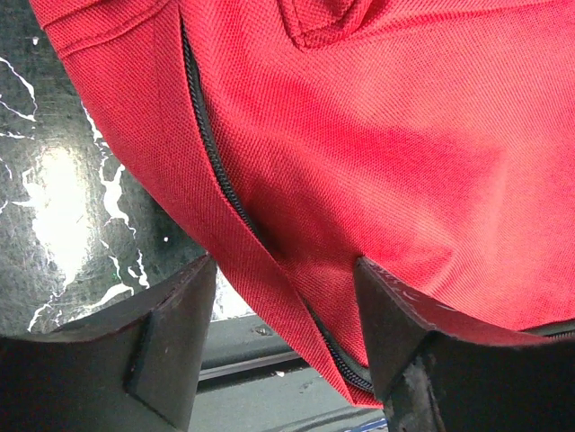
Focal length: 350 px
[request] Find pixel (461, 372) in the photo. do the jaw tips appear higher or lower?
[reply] higher
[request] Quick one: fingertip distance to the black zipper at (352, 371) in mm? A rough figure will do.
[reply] 51 millimetres
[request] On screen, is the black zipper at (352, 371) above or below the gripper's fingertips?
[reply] below
